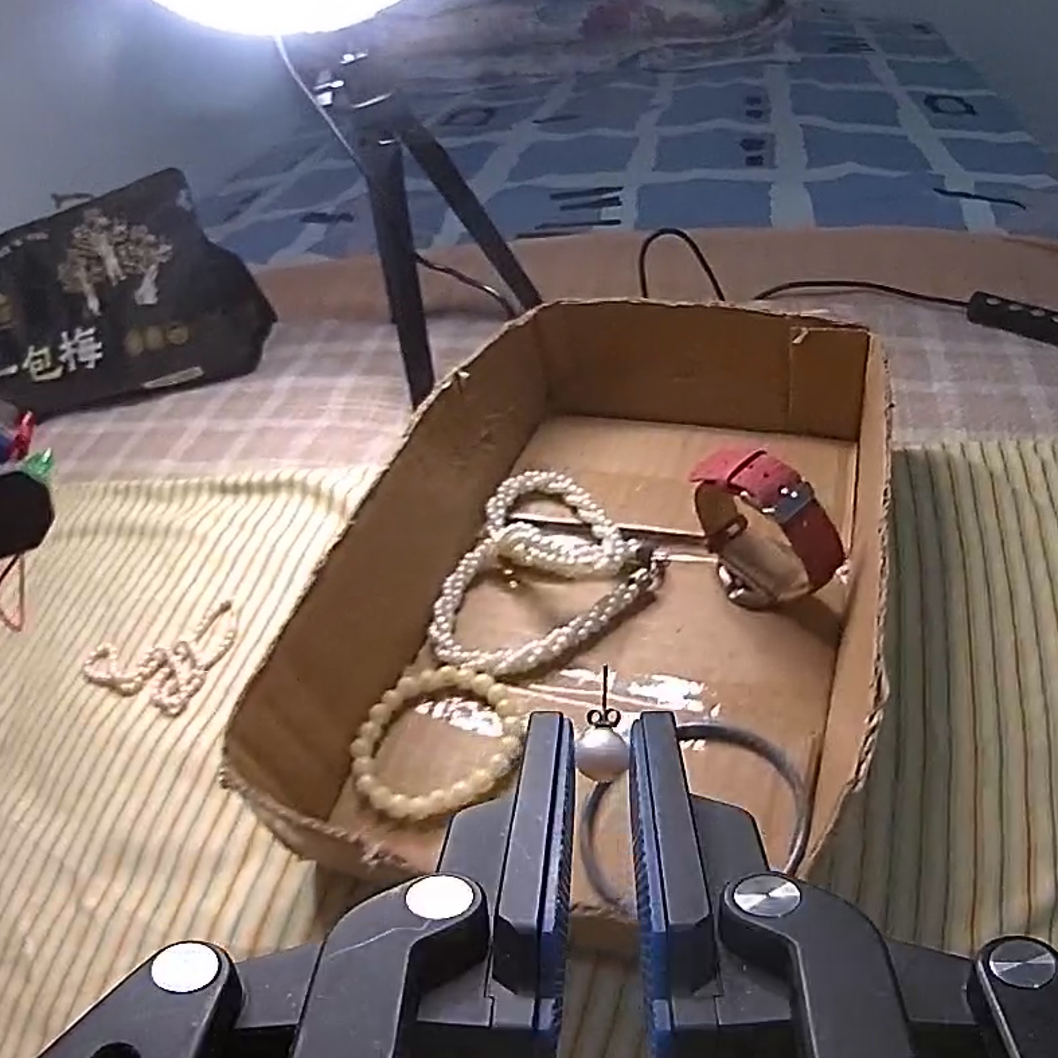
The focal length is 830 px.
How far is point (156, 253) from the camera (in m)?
0.458
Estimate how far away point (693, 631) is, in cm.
30.3
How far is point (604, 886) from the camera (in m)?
0.229
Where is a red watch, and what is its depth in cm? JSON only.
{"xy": [733, 481], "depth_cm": 27.5}
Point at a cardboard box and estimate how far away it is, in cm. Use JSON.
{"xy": [613, 397], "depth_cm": 39.7}
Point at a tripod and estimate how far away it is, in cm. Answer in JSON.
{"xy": [374, 123], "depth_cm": 38.3}
